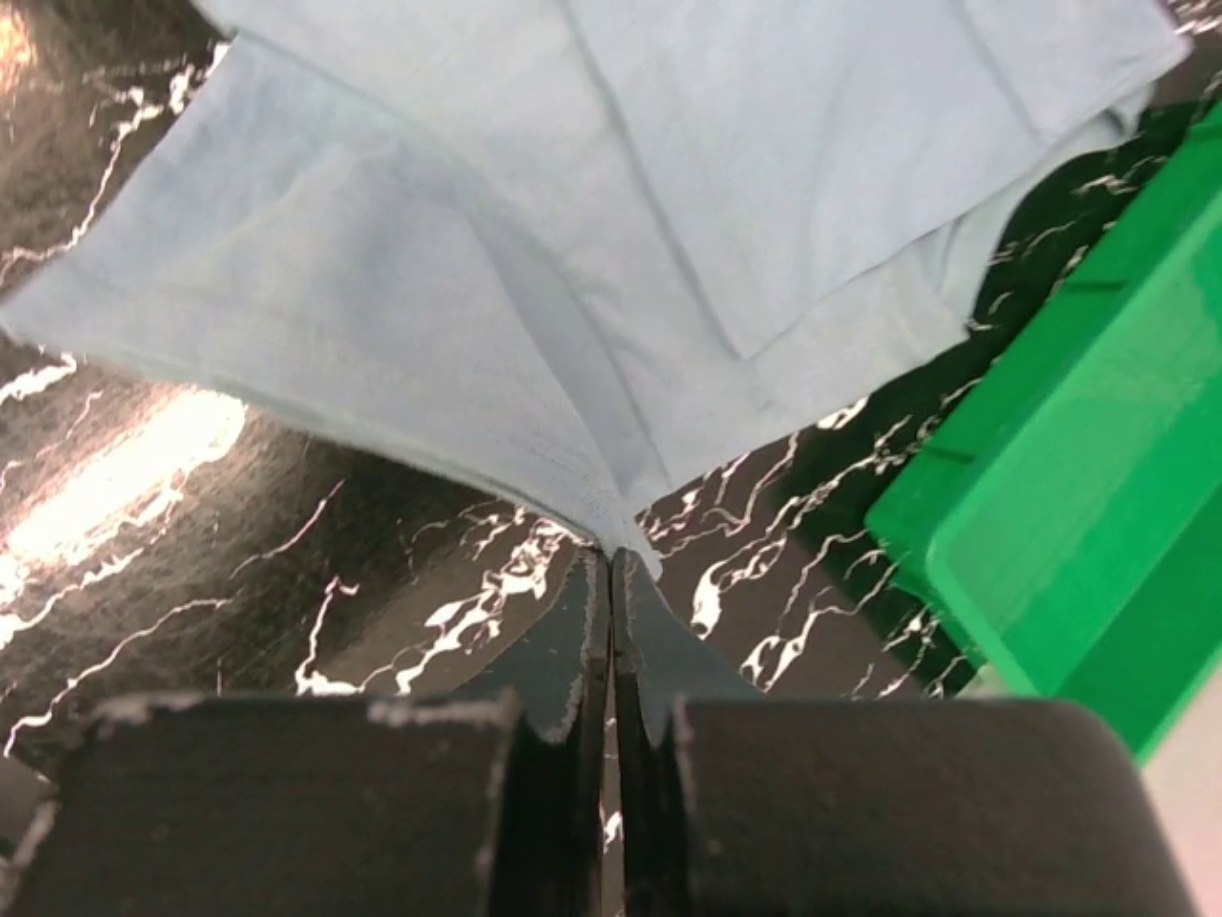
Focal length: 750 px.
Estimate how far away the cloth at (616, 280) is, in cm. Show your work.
Real span ≈ 40.8 cm
Edge pixels: (33, 280), (980, 280)
Span in pixels = 980 − 33 = 947 px
Distance from the camera = focal length × real span ÷ span in pixels = 750 × 40.8 ÷ 947 = 32.3 cm
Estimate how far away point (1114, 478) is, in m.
0.471
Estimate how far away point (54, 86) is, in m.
0.230
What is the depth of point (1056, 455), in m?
0.445
